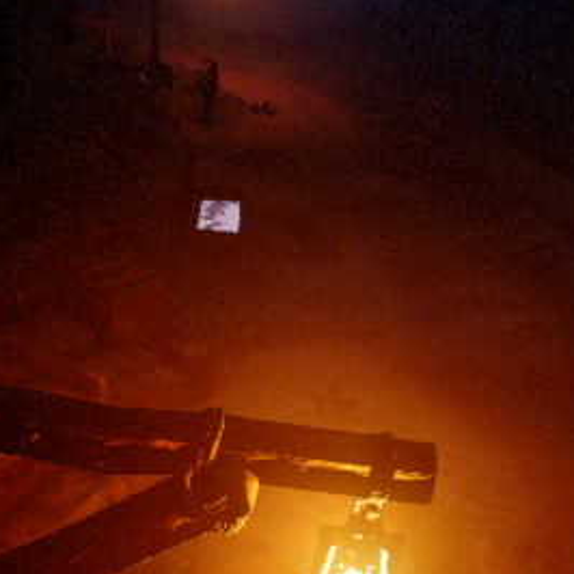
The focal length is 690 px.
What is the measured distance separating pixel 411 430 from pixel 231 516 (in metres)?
5.14

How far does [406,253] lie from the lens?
33.7ft

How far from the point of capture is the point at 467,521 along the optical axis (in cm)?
566

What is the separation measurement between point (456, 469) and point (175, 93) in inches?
468

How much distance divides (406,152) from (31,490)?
38.3 feet

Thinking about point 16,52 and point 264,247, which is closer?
point 264,247

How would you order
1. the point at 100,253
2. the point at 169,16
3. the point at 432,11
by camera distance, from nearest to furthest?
the point at 100,253, the point at 432,11, the point at 169,16

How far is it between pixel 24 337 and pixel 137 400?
3.79 feet

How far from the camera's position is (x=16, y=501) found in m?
4.33

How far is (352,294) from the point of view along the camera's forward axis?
9008mm

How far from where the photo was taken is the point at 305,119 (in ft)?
51.2

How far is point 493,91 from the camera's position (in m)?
17.1

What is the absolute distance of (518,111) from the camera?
1645 centimetres

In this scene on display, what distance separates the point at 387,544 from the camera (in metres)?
2.05

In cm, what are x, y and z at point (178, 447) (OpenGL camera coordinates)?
(-27, -43, -191)

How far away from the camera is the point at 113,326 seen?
21.2ft

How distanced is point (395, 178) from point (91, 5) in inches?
524

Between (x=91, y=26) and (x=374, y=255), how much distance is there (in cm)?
879

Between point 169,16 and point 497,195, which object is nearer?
point 497,195

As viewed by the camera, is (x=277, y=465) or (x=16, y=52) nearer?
(x=277, y=465)

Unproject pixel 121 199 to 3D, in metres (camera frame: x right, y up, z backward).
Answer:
(-2.22, 1.20, -10.63)

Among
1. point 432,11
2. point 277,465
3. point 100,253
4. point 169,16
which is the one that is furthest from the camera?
point 169,16

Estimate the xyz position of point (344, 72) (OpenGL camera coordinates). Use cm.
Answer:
(177, 607, -2027)
